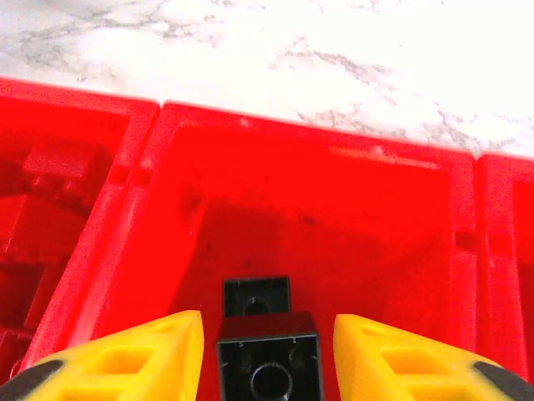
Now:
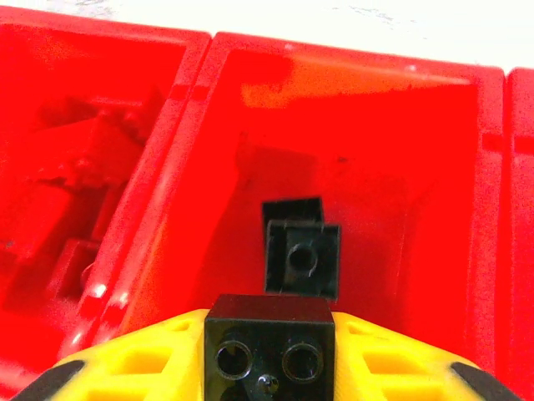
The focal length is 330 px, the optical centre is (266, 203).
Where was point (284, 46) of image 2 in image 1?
[240, 122]
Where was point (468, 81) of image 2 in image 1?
[437, 166]
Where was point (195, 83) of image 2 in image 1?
[139, 163]
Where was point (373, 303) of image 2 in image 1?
hidden
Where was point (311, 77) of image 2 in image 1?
[271, 152]
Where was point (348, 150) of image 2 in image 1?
[314, 214]
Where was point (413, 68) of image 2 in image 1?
[379, 149]
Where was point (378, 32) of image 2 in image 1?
[343, 80]
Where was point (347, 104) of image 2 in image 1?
[311, 177]
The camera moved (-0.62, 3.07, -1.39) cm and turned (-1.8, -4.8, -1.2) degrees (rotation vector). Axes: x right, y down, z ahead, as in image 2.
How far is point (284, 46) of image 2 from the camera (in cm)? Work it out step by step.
Match in image 1: (240, 122)
Lens distortion: small
With the camera's turn undone = (240, 122) rotated by (1.8, 4.8, 1.2) degrees = (269, 111)
Parallax in y = 111 − 46 = 65 px
Pixels from centre = 111 − 203 = -92 px
Depth = (focal length × move down − pixels from centre × move ahead) / parallax = (330 × 3.07 − (-92) × (-1.39)) / 65 = (1013.1 − 127.88) / 65 = 885.22 / 65 = 13.6 cm
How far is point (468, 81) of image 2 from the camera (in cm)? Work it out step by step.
Match in image 1: (437, 166)
Lens distortion: small
With the camera's turn undone = (437, 166) rotated by (1.8, 4.8, 1.2) degrees = (475, 157)
Parallax in y = 157 − 81 = 76 px
Pixels from centre = 157 − 203 = -46 px
Depth = (focal length × move down − pixels from centre × move ahead) / parallax = (330 × 3.07 − (-46) × (-1.39)) / 76 = (1013.1 − 63.94) / 76 = 949.16 / 76 = 12.5 cm
